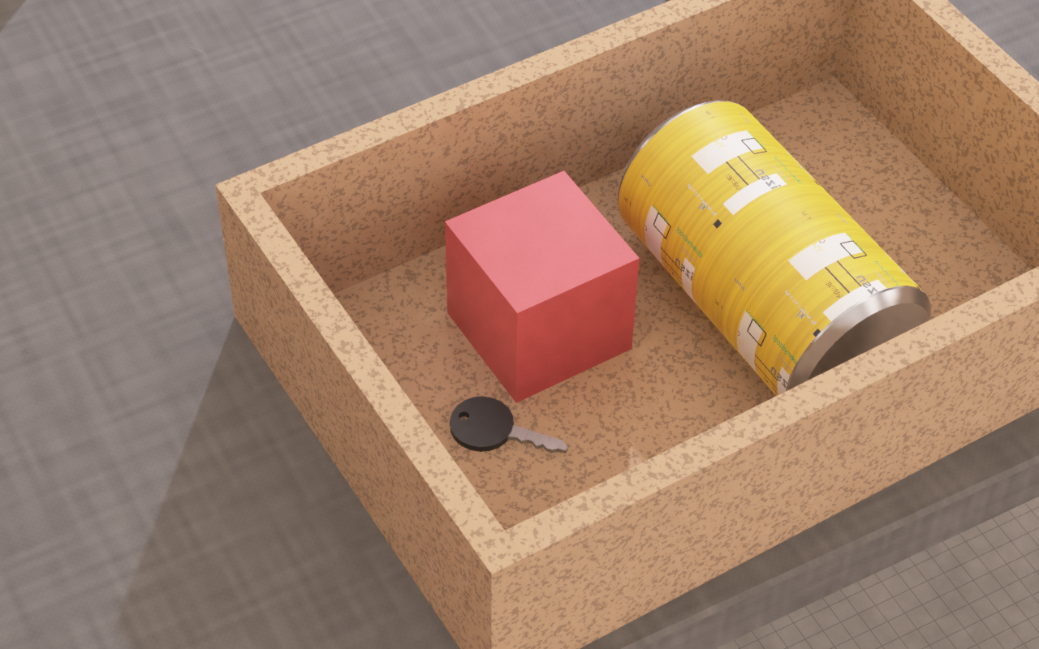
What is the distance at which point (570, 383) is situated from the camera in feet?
2.60

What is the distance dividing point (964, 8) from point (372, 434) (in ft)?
1.28

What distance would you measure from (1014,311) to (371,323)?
249mm

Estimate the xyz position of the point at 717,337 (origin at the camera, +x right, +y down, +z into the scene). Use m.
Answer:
(0.078, 0.005, 0.808)

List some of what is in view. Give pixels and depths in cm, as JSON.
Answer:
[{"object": "key", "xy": [493, 427], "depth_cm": 77.4}, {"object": "cube", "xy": [541, 285], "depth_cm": 75.4}]

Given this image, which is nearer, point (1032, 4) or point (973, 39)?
point (973, 39)

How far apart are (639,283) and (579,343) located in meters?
0.06

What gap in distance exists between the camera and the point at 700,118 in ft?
2.60

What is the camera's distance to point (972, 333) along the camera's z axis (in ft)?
2.35

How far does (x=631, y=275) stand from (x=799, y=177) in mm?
75

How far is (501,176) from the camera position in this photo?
82.7 centimetres

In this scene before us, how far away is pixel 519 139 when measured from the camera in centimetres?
81.8

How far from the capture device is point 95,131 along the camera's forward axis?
88.4 centimetres

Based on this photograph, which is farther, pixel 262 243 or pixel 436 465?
pixel 262 243

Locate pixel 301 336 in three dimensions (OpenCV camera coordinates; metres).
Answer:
(-0.078, 0.004, 0.738)

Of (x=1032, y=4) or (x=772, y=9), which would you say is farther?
(x=1032, y=4)

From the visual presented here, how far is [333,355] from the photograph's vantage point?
2.333 ft

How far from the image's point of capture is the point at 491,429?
774mm
